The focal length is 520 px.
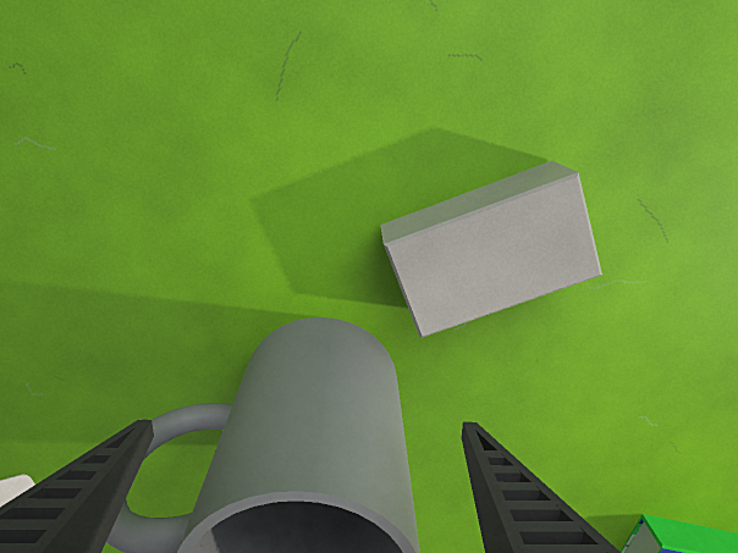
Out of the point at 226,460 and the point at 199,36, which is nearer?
the point at 226,460

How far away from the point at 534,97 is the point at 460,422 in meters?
0.14

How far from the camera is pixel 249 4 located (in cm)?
17.3

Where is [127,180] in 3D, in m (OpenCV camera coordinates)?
(-0.088, -0.035, 0.193)

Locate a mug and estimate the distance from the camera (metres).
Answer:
(290,449), 0.138 metres

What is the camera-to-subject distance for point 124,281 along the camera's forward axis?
0.21 meters

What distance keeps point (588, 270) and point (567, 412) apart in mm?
83

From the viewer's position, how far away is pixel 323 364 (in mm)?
180

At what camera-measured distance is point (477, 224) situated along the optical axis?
0.17m

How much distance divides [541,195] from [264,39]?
106 millimetres

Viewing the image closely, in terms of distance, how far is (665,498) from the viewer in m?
0.25

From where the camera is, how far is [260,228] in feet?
0.66

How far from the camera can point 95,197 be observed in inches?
7.67

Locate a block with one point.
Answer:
[493, 247]

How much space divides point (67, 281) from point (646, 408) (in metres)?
0.25

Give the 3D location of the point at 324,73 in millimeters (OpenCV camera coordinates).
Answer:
(-15, -70, 181)

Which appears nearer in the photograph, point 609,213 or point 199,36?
point 199,36

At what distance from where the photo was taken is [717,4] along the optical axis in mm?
176

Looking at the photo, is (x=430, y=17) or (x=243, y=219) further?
(x=243, y=219)
